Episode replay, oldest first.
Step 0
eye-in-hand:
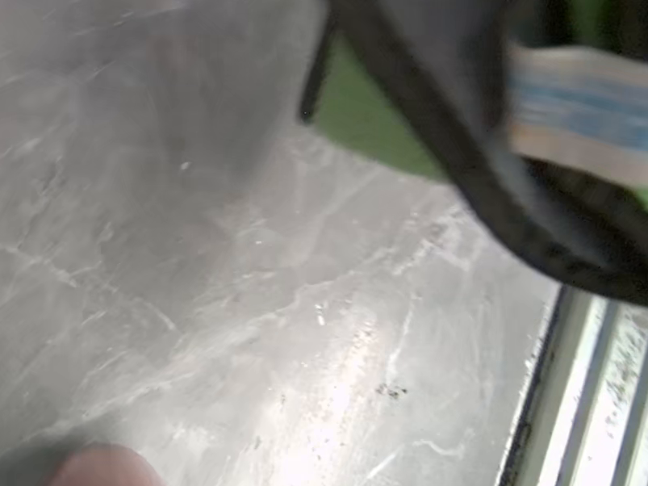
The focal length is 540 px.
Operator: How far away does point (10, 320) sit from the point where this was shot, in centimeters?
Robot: 25.0 cm
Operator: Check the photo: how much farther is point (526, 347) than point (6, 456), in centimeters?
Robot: 14.7 cm
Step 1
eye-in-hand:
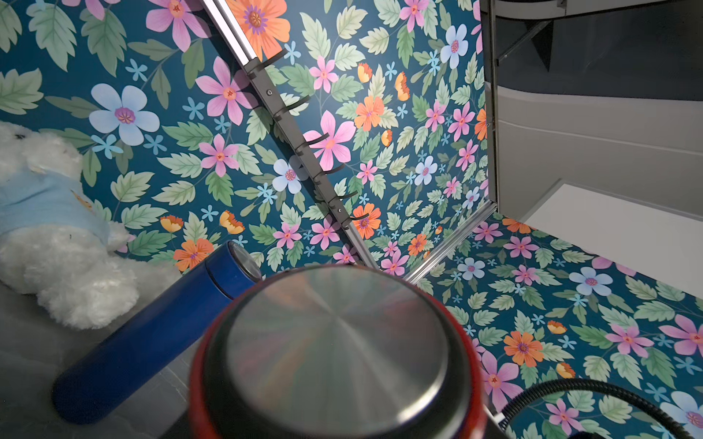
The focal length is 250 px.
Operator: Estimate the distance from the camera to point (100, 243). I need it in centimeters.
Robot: 29.2 cm
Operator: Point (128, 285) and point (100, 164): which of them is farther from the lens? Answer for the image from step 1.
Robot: point (100, 164)
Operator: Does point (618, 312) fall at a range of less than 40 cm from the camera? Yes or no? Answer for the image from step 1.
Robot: no
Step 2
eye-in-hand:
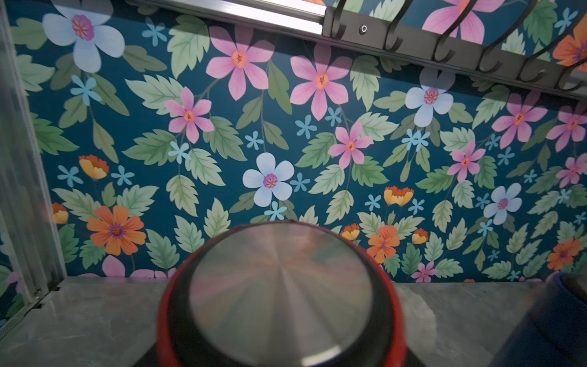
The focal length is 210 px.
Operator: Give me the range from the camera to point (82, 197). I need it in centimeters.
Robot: 32.0 cm
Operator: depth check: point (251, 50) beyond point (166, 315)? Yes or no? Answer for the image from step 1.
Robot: yes
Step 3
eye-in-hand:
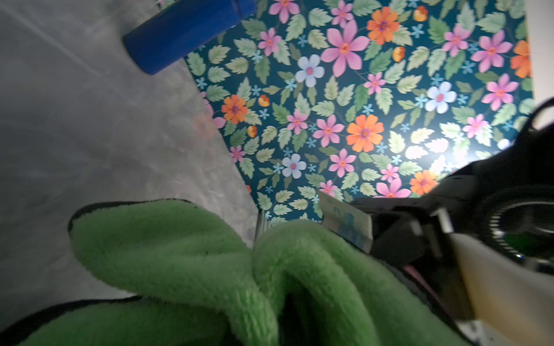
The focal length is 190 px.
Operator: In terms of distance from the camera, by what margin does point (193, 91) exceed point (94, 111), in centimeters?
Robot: 30.0 cm
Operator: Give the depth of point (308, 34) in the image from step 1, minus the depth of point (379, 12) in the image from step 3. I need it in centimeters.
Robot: -9.1 cm
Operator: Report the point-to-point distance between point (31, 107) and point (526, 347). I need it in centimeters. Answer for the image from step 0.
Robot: 32.0 cm
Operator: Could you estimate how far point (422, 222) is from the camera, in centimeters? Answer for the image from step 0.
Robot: 37.4 cm
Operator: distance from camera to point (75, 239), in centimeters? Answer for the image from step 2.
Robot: 33.8 cm
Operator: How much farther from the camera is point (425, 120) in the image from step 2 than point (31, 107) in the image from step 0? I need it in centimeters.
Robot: 5.7 cm
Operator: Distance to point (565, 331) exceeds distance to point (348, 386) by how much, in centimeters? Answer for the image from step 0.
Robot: 7.0 cm
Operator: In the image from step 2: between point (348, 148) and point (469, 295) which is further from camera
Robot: point (469, 295)
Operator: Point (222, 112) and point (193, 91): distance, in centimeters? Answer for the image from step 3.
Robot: 12.8 cm
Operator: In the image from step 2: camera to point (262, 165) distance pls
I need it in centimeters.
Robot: 34.1 cm
